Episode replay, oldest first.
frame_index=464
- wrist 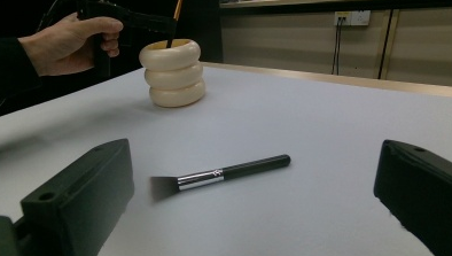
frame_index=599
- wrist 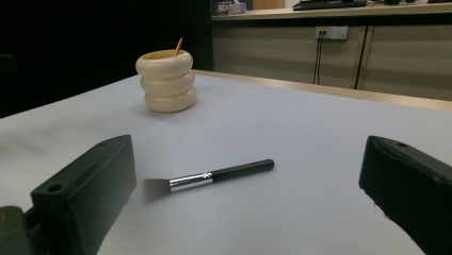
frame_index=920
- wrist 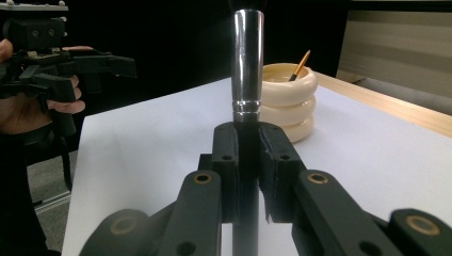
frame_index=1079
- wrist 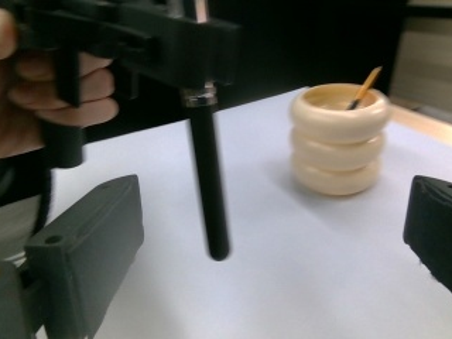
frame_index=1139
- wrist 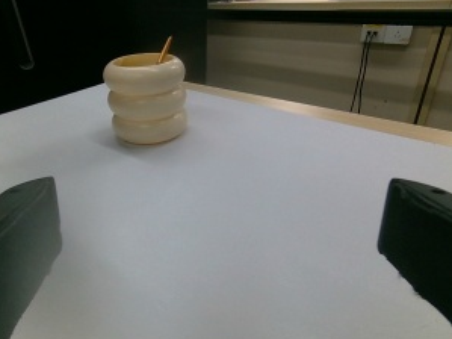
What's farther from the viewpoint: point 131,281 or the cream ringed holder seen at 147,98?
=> The cream ringed holder seen at 147,98 is farther.
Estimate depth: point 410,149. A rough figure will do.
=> Somewhere near 40 centimetres.
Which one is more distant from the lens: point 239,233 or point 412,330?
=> That's point 239,233.
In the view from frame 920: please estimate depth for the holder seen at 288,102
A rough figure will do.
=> Looks like 31 centimetres.
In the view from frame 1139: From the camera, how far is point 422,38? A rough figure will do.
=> Looks like 130 centimetres.
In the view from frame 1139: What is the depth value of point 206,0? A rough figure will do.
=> It's about 147 centimetres away.
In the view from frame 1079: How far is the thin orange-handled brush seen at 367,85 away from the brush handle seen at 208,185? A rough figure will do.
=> My estimate is 26 centimetres.
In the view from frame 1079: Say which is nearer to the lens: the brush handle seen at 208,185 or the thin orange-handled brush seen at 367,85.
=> Pretty sure it's the brush handle.
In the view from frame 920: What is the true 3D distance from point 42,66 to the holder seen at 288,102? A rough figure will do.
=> 29 centimetres or so.
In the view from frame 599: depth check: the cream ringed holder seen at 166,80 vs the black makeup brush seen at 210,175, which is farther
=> The cream ringed holder is farther.
